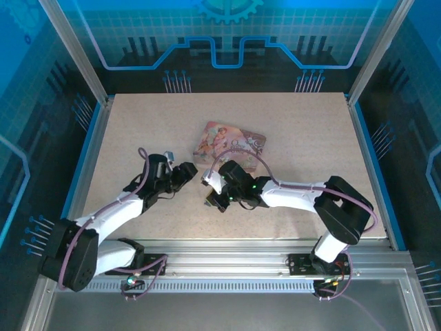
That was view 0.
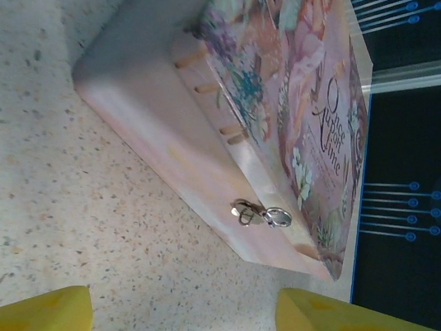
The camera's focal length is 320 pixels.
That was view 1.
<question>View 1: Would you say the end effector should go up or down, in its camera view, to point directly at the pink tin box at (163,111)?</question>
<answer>Up</answer>
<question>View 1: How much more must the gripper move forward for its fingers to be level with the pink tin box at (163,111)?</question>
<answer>83 mm</answer>
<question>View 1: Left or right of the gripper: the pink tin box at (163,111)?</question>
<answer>Left</answer>
